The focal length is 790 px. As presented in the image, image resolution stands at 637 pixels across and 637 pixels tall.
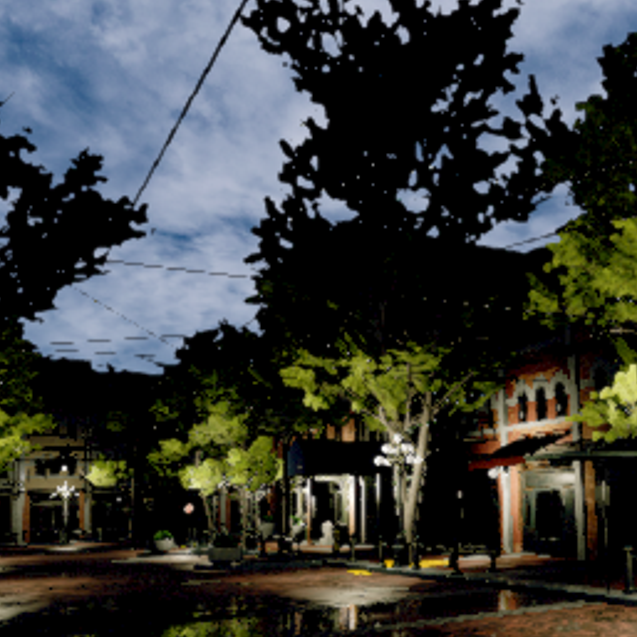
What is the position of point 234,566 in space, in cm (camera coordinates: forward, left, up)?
(2461, 249, -791)

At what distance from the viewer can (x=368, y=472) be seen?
3018 cm

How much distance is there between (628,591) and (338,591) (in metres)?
6.74

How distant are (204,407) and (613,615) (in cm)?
2849

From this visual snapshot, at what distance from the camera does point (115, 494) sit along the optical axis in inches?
2236

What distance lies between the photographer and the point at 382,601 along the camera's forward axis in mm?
15057

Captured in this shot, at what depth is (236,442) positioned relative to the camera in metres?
37.5

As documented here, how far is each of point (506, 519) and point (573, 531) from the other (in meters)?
3.10

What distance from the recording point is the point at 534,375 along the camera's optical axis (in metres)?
24.9

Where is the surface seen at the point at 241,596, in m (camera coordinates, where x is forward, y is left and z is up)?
(17.27, 1.60, -6.23)

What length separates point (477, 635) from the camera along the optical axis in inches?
416

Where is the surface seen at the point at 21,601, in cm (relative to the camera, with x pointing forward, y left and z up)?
(1851, 654, -655)

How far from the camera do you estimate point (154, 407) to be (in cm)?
4191

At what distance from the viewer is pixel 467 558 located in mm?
23049

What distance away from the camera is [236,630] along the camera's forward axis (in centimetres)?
1234
